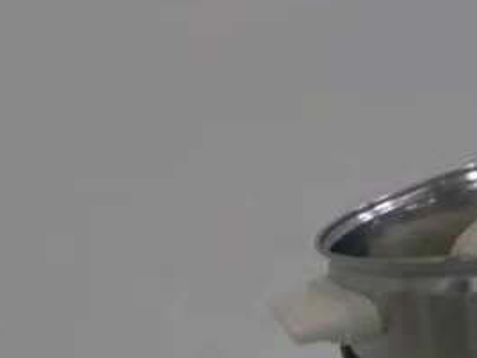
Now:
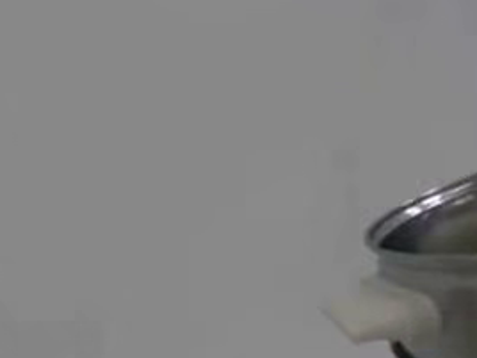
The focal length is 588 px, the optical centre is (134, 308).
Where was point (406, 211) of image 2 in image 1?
[359, 216]
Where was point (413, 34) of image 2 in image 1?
[377, 41]
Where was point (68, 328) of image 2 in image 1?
[31, 326]
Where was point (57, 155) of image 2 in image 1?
[22, 153]
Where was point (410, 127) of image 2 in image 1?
[373, 132]
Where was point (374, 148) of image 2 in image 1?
[338, 153]
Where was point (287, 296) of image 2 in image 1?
[251, 298]
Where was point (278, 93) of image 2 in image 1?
[244, 96]
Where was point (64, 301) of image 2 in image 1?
[28, 300]
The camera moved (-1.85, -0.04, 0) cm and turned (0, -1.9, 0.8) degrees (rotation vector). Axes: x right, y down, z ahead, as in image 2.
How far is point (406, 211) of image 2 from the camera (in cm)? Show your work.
Same point in image 1: (359, 216)
Lens distortion: small
Without the rotation = (359, 216) rotated by (0, 1.9, -0.8) degrees = (380, 211)
Shift in x = 380 − 406 = -26 px
Pixels from centre = 380 − 134 = 246 px
Depth = (focal length × move right − pixels from centre × move ahead) / shift = (588 × (-1.85) − 246 × 0) / (-26) = (-1087.8 − 0) / (-26) = -1087.8 / (-26) = 41.8 cm
